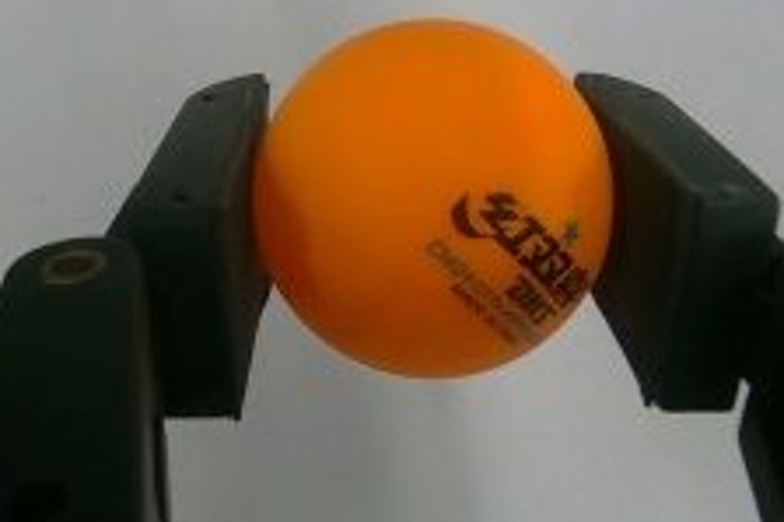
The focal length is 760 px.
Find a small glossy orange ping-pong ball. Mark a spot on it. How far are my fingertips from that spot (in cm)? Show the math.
Where the fingertips would meet: at (426, 198), depth ≈ 11.2 cm
Small glossy orange ping-pong ball: at (435, 183), depth ≈ 8.3 cm
Forward = object depth - fingertip depth = 8.3 - 11.2 = -2.9 cm
Right of the fingertips ≈ -0.1 cm
Down from the fingertips ≈ -0.3 cm
Total distance = √(forward² + right² + down²) = √((-2.9)² + (-0.1)² + (-0.3)²) = 2.9 cm
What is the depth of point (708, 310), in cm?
8.0
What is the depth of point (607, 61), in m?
0.205
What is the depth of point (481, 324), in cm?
8.6
